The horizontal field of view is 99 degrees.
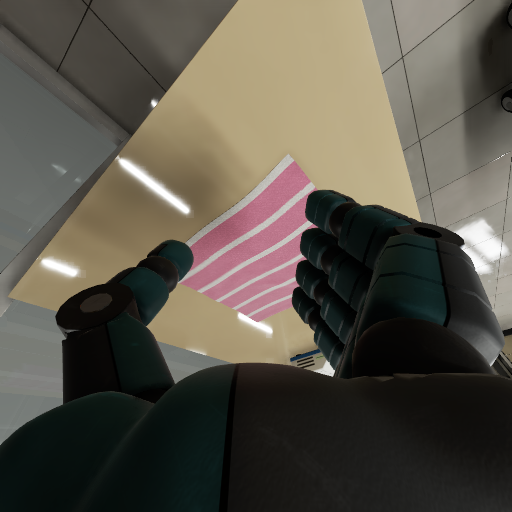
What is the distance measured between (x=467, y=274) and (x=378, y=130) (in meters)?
0.245

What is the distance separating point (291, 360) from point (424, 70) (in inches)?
49.88

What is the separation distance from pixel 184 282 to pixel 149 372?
0.350 meters

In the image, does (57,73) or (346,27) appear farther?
(57,73)

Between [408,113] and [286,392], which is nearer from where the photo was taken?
[286,392]

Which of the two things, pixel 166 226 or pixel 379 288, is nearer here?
pixel 379 288

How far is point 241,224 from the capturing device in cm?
32.4

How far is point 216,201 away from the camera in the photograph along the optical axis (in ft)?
0.963

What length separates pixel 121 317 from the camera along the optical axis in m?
0.099

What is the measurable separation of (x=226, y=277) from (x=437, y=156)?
1.399m

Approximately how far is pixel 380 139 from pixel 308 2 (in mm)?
145

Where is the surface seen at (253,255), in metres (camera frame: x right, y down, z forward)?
(-0.004, -0.001, 0.376)

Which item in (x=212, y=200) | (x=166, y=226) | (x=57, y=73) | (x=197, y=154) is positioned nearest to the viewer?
(x=197, y=154)

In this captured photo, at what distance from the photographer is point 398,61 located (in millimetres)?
863

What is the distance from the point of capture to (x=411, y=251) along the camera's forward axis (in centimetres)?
7.3

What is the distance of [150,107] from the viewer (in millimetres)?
911

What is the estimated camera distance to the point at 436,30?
80.7cm

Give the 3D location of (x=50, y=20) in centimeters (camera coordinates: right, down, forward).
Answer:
(-68.0, -77.9, 71.8)

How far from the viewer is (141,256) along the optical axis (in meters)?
0.358

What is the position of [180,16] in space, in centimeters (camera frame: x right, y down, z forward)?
(-25.5, -80.9, 73.3)

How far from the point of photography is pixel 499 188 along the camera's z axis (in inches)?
53.06

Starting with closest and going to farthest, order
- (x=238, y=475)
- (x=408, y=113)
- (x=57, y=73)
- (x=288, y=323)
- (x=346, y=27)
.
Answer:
(x=238, y=475)
(x=346, y=27)
(x=288, y=323)
(x=57, y=73)
(x=408, y=113)

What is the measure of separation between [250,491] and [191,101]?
0.867 feet
